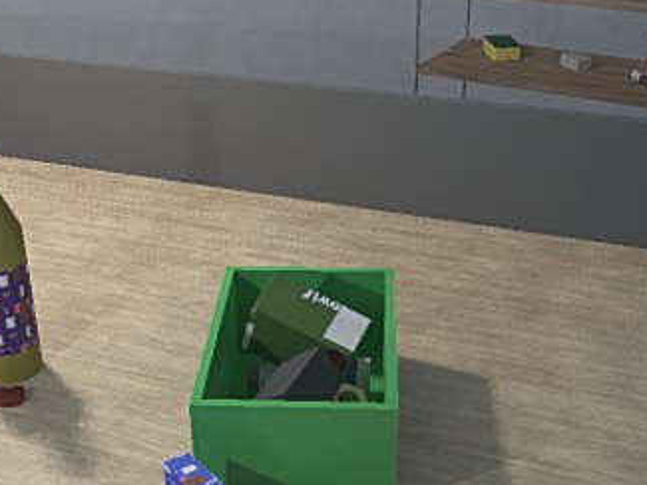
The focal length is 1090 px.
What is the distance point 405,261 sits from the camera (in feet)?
5.21

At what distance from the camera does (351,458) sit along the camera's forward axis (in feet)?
3.46

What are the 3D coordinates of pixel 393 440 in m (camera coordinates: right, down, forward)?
(0.067, 0.191, 1.044)

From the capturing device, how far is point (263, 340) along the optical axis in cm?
120.5

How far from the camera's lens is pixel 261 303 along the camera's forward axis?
3.874 ft

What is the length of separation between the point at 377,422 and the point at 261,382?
0.24 meters

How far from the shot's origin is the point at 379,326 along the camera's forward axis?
1323 millimetres

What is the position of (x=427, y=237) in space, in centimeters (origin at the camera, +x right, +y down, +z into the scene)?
(15.6, -0.7, 166.0)

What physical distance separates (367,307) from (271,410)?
30.6 centimetres

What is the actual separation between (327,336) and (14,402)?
378mm

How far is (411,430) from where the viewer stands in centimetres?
120.3

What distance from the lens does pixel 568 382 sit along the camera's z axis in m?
1.29

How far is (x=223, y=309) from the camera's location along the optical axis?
1.21 meters

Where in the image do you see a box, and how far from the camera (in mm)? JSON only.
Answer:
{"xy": [301, 324], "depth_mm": 1174}

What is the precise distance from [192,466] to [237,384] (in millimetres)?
284
